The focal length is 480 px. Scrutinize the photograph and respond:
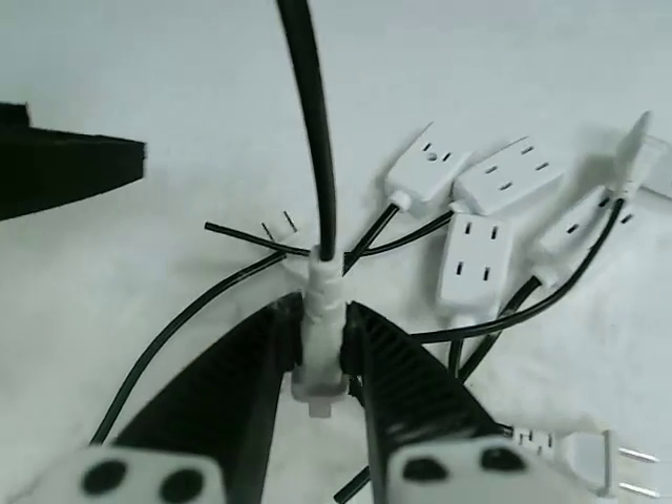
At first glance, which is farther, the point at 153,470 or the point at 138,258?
the point at 138,258

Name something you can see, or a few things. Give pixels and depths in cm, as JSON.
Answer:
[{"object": "two-prong plug", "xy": [317, 352], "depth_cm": 12.8}]

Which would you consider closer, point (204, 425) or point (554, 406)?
point (204, 425)

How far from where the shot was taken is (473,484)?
7.2 centimetres

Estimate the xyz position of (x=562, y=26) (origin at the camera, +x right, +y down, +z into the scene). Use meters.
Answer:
(0.156, -0.147, 0.322)

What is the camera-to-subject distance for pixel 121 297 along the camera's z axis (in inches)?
9.78

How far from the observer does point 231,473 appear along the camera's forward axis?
75mm

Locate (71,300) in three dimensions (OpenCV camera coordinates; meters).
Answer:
(-0.135, 0.029, 0.250)

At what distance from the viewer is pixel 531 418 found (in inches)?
7.87

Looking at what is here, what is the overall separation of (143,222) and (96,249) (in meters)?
0.029

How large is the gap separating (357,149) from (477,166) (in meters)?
0.073

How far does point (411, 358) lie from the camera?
11.0 cm

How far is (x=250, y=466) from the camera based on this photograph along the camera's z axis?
0.284ft

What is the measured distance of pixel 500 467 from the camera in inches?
2.96

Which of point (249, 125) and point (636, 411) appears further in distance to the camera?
point (249, 125)

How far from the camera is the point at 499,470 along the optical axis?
0.074 meters

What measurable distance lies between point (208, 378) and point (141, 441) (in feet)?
0.067

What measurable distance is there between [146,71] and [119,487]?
1.103 feet
